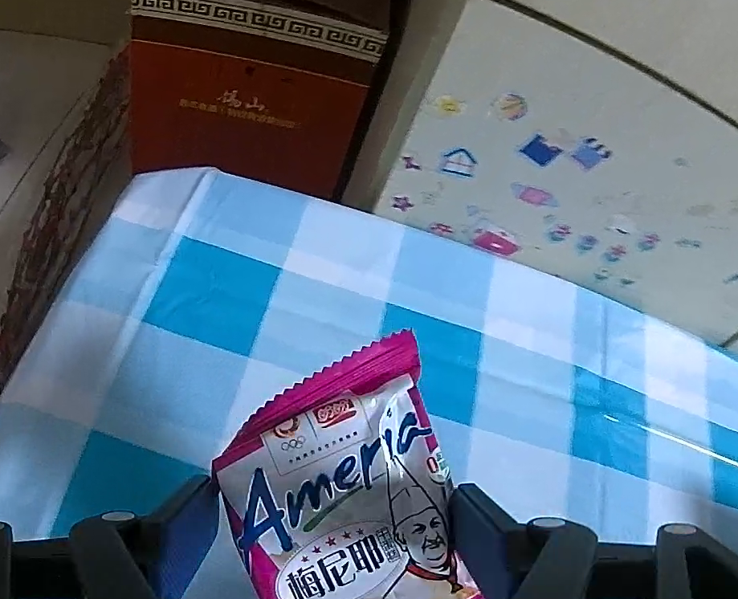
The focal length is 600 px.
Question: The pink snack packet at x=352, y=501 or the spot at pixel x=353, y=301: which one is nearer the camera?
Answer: pink snack packet at x=352, y=501

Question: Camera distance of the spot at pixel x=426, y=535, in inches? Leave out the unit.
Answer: 5.3

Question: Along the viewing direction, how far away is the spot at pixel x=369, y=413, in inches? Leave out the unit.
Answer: 5.6

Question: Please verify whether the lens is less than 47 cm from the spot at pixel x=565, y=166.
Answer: yes

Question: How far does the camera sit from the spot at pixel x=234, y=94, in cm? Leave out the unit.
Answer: 47.6

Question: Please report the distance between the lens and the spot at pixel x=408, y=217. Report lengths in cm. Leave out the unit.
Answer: 33.0

